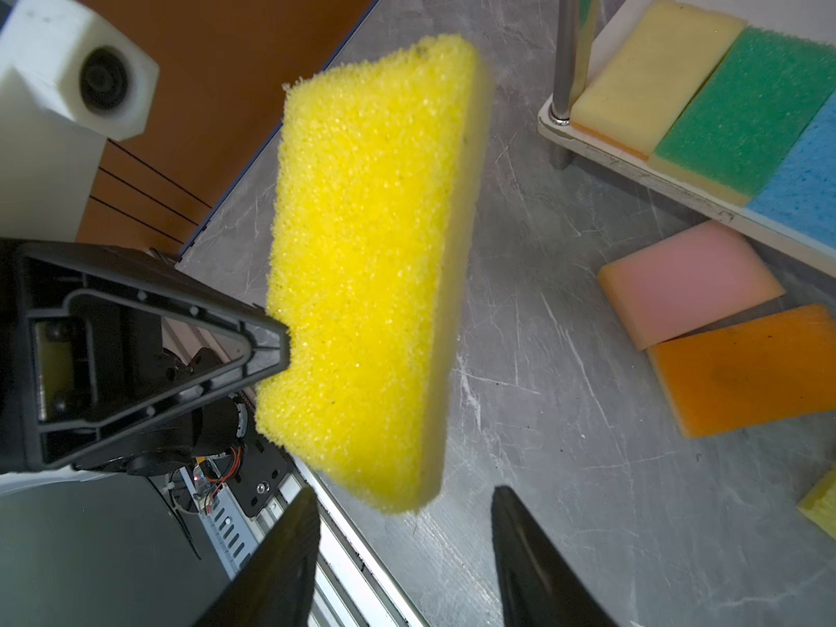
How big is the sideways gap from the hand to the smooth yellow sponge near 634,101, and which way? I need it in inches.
right by 7.2

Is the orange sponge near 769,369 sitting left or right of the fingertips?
right

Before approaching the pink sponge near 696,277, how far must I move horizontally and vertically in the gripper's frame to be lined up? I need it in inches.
right by 9.3 / down by 0.8

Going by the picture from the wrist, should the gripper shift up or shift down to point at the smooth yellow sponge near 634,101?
up

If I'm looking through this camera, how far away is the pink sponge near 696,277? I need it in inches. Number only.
11.0

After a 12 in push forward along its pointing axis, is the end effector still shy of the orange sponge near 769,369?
nope

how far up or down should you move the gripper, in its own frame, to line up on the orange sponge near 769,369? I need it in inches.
down by 2.7

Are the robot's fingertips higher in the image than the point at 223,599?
yep

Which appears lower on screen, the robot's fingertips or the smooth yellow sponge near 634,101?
the robot's fingertips

